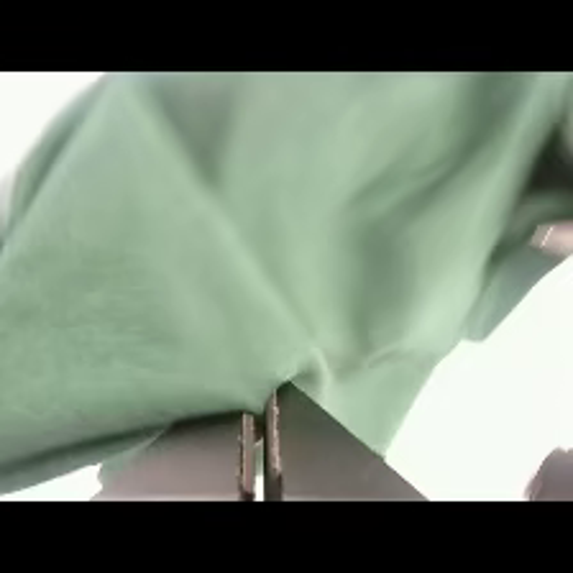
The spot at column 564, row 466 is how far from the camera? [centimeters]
Estimated at 64.4 cm.
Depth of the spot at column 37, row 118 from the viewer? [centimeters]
Approximately 21.6 cm.
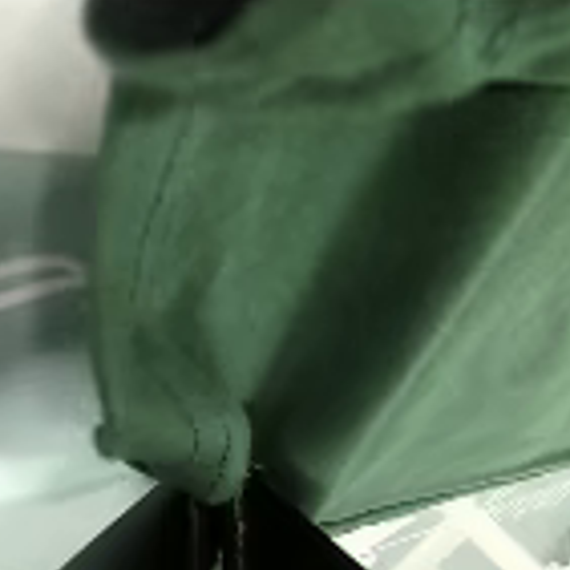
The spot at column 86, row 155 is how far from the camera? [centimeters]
Estimated at 10.5 cm.
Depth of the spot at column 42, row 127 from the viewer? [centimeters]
Approximately 9.9 cm.
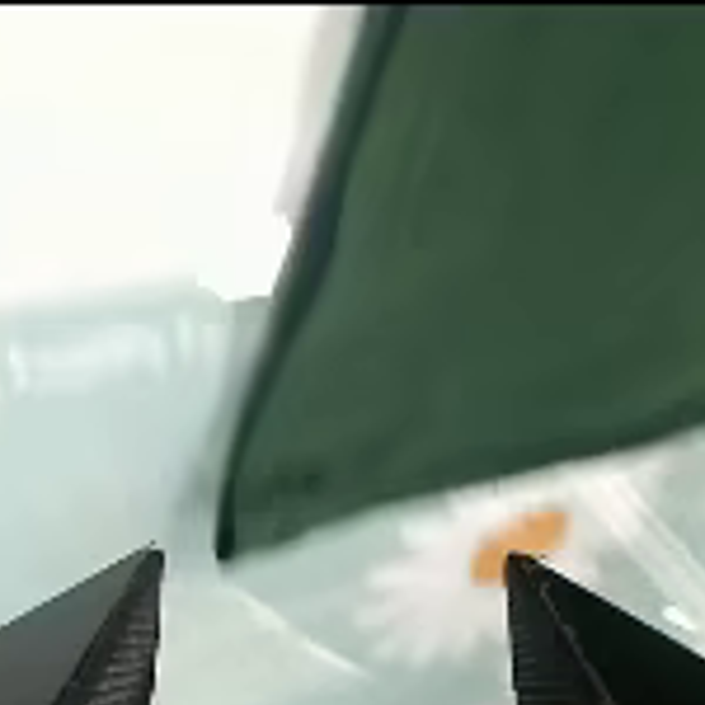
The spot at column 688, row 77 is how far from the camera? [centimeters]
Estimated at 26.0 cm.
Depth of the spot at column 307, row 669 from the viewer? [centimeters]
Approximately 35.8 cm.
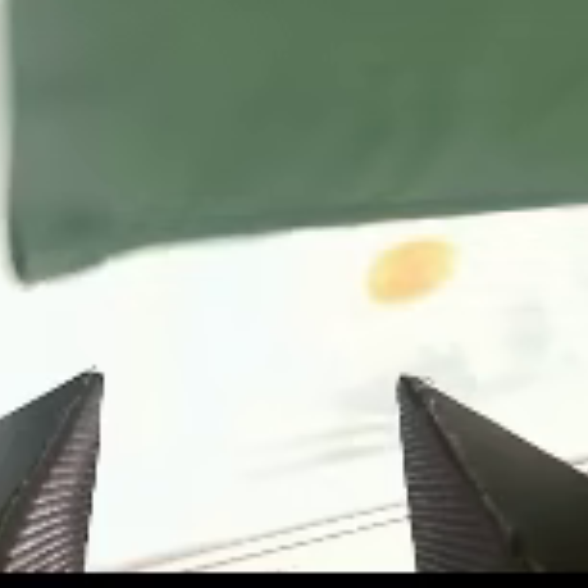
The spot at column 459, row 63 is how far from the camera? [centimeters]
Estimated at 26.5 cm.
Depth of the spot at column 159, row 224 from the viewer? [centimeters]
Approximately 26.8 cm.
